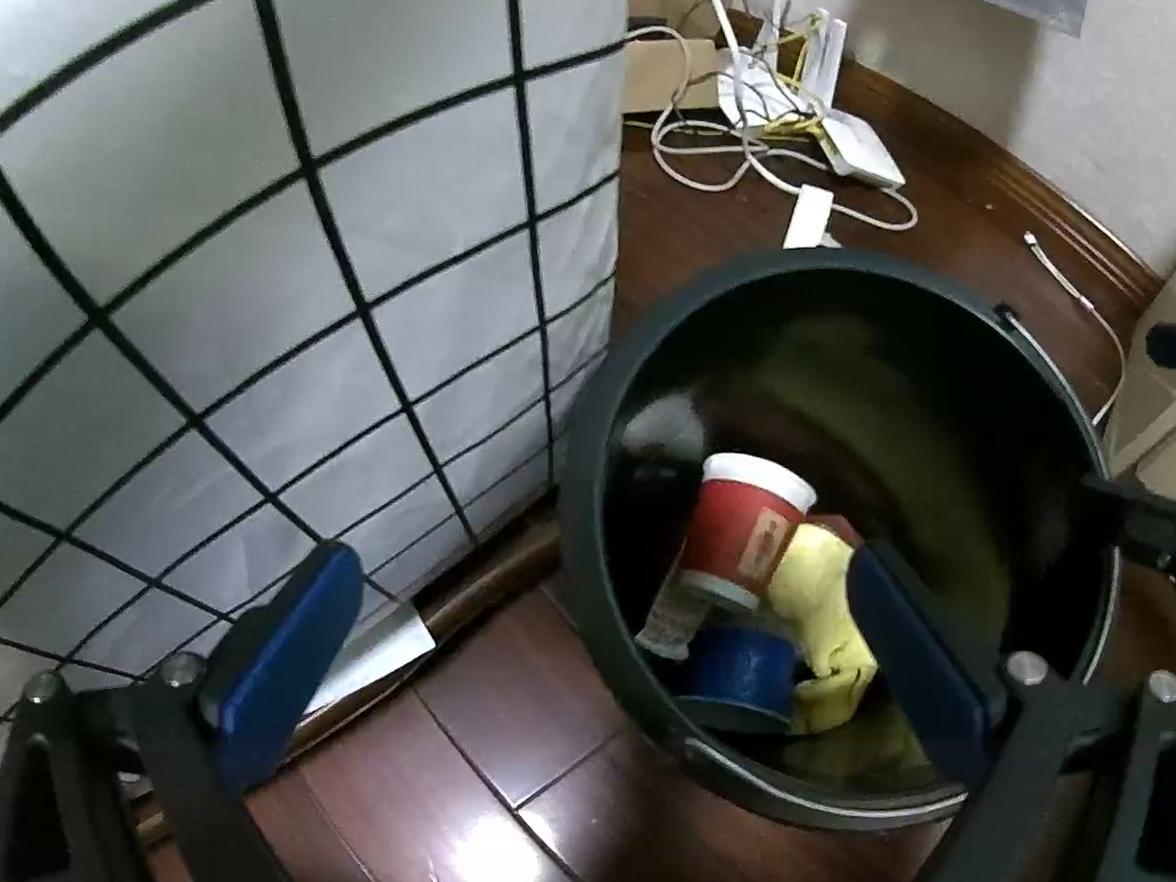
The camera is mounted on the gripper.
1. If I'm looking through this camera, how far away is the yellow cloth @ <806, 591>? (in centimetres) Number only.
32.4
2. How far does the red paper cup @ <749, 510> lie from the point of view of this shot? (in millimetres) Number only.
310
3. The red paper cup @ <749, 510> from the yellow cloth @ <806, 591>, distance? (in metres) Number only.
0.074
